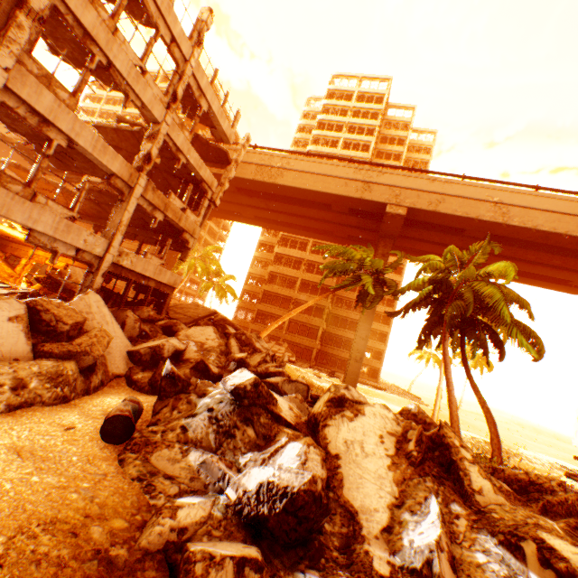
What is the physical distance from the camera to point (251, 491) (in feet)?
12.6

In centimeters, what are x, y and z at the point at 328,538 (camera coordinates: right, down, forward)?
(53, 339, 392)

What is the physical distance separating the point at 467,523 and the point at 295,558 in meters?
2.44

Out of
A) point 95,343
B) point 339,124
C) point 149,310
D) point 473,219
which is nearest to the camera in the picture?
point 95,343

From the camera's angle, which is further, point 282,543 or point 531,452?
point 531,452

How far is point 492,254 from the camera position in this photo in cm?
2778

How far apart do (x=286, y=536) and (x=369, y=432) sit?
2.58 metres

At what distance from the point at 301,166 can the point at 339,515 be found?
26.2m

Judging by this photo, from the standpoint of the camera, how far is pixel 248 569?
2.95m

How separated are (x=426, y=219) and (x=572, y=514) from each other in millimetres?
23550

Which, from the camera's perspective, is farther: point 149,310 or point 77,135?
point 149,310

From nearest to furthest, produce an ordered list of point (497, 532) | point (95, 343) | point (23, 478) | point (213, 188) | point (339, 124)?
point (23, 478)
point (497, 532)
point (95, 343)
point (213, 188)
point (339, 124)

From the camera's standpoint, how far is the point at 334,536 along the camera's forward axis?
3986mm

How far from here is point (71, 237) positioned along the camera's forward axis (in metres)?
9.65

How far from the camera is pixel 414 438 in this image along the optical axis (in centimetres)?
526

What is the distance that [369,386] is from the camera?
37.0 meters

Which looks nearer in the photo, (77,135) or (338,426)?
(338,426)

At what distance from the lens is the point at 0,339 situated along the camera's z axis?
6.10 metres

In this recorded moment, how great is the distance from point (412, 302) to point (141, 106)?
1751cm

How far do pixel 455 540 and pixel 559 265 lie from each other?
3144 centimetres

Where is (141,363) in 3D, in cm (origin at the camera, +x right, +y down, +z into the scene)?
(-472, 238, 924)

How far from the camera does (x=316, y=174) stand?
2583 centimetres

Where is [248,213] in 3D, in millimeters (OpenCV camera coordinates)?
(-4937, -9263, 35500)
